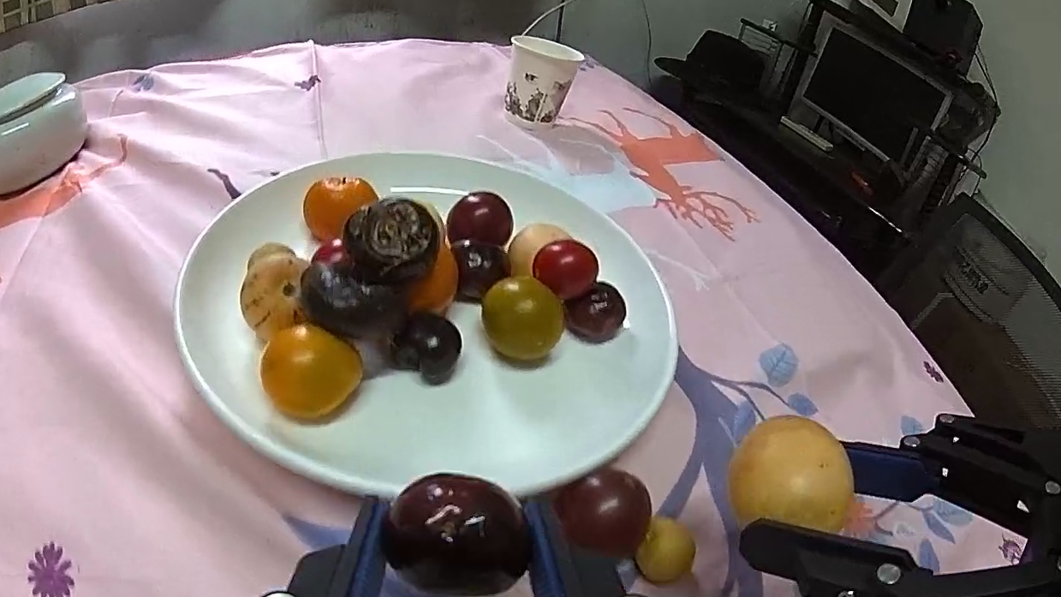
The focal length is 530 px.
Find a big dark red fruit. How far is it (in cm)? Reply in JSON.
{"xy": [455, 533], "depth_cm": 10.1}
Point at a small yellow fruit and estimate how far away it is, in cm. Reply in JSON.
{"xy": [665, 556], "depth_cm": 18.5}
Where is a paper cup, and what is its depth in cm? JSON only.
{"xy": [541, 65], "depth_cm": 41.5}
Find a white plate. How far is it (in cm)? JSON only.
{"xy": [518, 428], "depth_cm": 23.4}
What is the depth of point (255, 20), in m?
0.856
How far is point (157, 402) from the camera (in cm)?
21.8
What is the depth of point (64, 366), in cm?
22.4
